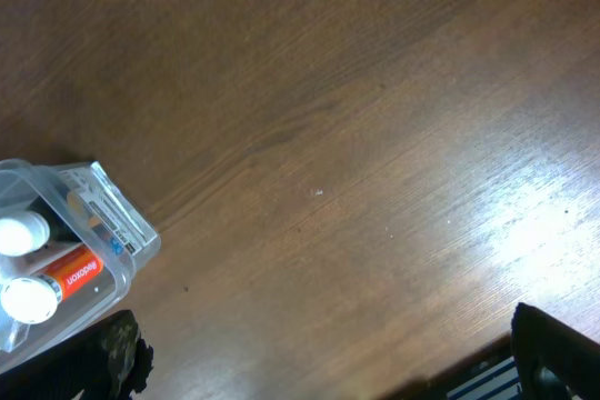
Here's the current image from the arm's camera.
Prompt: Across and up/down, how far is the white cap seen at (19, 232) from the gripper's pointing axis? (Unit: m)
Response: left by 0.207, down by 0.056

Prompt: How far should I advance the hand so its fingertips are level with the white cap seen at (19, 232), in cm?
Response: 14.6

